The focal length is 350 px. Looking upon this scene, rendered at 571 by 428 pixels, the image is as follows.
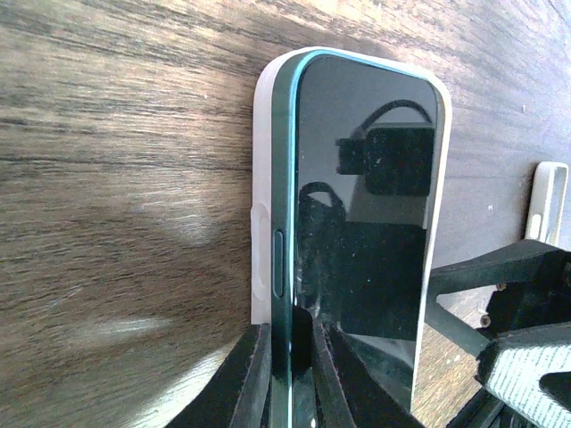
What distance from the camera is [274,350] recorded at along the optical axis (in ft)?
0.297

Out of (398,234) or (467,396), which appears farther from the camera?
(467,396)

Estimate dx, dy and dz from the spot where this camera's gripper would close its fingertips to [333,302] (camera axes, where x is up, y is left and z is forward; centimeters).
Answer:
(1.1, -1.2, 0.2)

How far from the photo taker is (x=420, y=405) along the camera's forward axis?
0.681ft

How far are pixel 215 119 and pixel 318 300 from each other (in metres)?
0.054

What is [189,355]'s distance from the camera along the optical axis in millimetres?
92

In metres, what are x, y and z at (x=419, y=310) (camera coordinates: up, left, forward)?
(-0.035, -0.049, 0.130)

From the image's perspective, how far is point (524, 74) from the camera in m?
0.234

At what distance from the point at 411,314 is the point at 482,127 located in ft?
0.436

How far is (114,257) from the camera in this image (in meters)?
0.075

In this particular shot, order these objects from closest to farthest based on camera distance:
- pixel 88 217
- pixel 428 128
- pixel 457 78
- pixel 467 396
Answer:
pixel 88 217 → pixel 428 128 → pixel 457 78 → pixel 467 396

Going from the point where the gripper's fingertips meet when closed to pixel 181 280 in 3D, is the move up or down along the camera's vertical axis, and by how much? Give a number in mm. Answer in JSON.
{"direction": "up", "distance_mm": 19}

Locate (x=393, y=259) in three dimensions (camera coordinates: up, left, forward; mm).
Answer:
(-14, -34, 113)

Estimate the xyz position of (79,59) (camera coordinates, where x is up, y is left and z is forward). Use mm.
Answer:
(30, 40, 65)

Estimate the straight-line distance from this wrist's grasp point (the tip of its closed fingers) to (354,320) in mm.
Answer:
22

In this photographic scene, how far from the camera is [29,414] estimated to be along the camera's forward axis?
6.9cm

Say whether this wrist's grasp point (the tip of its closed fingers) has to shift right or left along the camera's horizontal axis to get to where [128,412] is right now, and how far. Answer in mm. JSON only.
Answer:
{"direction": "left", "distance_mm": 39}

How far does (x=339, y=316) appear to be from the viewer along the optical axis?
10.0cm

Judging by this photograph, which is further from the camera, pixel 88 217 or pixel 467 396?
pixel 467 396

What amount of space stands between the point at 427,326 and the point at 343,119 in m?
0.150

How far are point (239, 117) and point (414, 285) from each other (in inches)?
3.29

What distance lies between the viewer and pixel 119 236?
0.075m

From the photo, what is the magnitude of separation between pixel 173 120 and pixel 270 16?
0.132 ft

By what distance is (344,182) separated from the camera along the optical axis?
0.305ft

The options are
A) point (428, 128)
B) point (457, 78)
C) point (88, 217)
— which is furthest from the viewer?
point (457, 78)

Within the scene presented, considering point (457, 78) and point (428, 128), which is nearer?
point (428, 128)

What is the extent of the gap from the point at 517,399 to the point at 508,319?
73mm
